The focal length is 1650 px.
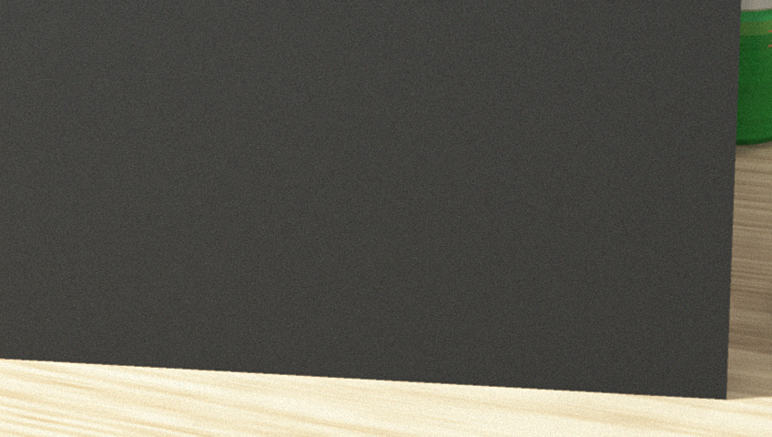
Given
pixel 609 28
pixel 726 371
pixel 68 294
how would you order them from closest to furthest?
pixel 609 28 < pixel 726 371 < pixel 68 294

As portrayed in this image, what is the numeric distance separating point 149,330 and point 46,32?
0.157 m

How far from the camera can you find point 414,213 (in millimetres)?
762

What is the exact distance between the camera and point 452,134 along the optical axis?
742mm

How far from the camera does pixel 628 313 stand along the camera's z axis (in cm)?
76.1

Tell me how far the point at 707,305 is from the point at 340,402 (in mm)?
178

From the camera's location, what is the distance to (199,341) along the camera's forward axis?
0.814 m

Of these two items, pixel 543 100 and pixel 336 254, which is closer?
pixel 543 100

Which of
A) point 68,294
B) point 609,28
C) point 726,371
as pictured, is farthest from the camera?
point 68,294

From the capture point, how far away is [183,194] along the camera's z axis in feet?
2.566

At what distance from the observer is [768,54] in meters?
1.024

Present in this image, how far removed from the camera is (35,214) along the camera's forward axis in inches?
31.62

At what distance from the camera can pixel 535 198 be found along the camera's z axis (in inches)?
29.38

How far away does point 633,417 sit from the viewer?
0.759 meters

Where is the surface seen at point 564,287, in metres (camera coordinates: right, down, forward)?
(0.083, 0.032, 0.762)

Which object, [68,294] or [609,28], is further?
[68,294]

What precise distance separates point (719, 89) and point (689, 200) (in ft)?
0.176

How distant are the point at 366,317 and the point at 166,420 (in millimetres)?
106

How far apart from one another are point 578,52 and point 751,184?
31.8cm

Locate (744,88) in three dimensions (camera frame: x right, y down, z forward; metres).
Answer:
(0.224, -0.081, 1.032)

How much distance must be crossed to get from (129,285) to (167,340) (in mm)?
34

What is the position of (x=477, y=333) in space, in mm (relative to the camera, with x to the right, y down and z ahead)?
(43, 55, 781)
